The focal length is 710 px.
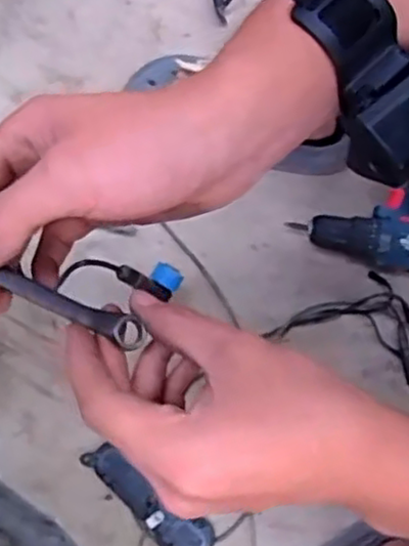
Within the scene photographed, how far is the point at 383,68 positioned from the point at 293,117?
46 millimetres

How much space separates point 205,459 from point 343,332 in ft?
1.79

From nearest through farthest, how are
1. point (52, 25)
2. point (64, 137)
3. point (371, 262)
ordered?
point (64, 137)
point (371, 262)
point (52, 25)

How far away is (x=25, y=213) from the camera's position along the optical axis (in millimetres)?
277

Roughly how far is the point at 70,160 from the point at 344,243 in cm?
53.6

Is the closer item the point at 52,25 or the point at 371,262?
the point at 371,262

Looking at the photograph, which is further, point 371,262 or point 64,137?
point 371,262

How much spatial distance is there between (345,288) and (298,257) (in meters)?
0.06

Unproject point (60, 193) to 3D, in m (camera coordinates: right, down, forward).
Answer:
(-0.053, -0.030, 0.270)

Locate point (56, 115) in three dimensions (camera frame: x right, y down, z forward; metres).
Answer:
(-0.058, -0.063, 0.283)

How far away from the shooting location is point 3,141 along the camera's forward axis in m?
0.30

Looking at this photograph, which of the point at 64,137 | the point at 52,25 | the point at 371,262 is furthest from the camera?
the point at 52,25

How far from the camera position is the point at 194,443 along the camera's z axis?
26.3 centimetres

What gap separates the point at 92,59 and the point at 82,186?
637mm

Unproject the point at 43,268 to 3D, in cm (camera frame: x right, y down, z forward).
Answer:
(-7.5, -0.2, 33.9)

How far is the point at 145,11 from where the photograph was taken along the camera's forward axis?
86.2 centimetres

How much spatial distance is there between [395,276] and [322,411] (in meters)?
0.53

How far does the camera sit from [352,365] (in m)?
0.79

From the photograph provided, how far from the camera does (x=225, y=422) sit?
0.27 meters

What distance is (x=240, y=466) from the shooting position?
0.873 feet

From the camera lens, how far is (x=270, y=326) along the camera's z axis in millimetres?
785

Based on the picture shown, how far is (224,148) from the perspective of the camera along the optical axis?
0.938 feet
